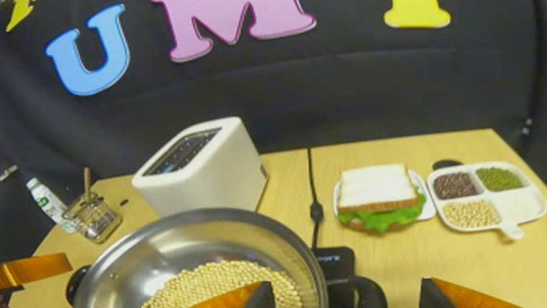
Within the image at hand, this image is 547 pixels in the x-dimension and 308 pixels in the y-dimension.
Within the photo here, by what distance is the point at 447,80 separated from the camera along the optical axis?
1.829ft

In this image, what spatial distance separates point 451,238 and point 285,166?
349 mm

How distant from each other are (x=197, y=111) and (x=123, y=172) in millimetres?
441

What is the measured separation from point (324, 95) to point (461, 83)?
35.0cm

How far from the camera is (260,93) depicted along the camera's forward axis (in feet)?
2.21

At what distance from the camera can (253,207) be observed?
438 millimetres

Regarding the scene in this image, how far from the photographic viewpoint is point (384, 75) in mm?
590

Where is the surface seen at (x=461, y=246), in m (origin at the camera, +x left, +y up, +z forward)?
(-0.213, -0.117, 0.247)

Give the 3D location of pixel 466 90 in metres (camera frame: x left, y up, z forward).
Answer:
(-0.466, 0.206, 0.557)

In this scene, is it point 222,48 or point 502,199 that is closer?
point 502,199

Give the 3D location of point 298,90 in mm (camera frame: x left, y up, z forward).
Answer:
(-53, 174, 654)

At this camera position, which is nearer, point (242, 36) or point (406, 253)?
point (406, 253)

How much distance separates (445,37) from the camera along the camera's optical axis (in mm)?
500

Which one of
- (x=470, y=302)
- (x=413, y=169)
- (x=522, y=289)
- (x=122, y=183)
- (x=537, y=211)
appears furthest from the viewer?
(x=122, y=183)

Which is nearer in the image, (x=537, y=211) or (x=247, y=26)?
(x=537, y=211)

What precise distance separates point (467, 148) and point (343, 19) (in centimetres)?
41.5

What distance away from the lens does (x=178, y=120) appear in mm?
760

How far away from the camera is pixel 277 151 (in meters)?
0.75

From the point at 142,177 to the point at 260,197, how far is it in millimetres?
208

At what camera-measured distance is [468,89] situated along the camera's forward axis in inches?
21.73

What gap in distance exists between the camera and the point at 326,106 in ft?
2.17

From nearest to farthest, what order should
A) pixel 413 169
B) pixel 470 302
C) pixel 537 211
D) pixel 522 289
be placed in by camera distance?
pixel 470 302 < pixel 522 289 < pixel 537 211 < pixel 413 169

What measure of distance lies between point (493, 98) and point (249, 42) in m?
0.64
